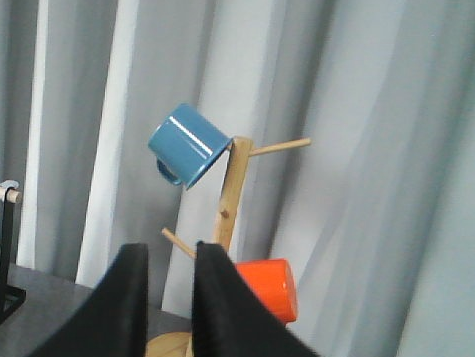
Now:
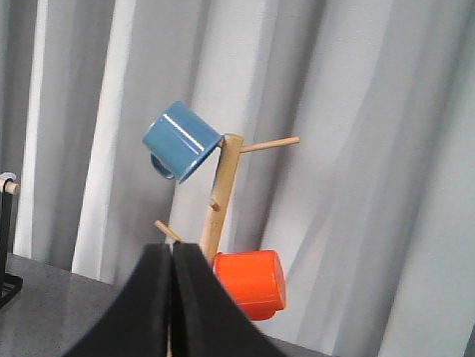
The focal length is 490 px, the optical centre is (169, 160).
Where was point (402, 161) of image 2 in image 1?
[418, 164]
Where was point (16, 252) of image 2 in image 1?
[19, 263]
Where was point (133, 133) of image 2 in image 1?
[137, 138]
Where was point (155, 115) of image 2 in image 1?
[160, 118]
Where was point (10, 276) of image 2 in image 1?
[13, 288]
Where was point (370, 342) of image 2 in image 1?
[387, 352]
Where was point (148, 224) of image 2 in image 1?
[154, 232]
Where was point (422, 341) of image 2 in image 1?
[442, 351]
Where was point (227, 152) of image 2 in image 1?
[235, 156]
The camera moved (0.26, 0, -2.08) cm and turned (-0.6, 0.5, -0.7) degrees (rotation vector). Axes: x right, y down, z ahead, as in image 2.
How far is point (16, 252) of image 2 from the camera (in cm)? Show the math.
Match in image 1: (19, 263)
Lens distortion: small
Corrected for the turn = (19, 263) rotated by (0.6, -0.5, 0.7) degrees = (13, 256)
Disparity in y = 256 - 252 = 4 px, too small to triangulate
Estimated depth ≈ 78.8 cm
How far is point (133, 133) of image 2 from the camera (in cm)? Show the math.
Match in image 1: (137, 138)
Lens distortion: small
Corrected for the turn = (137, 138) rotated by (0.6, -0.5, 0.7) degrees = (133, 132)
Disparity in y = 132 - 133 = -1 px, too small to triangulate
Estimated depth ≈ 68.7 cm
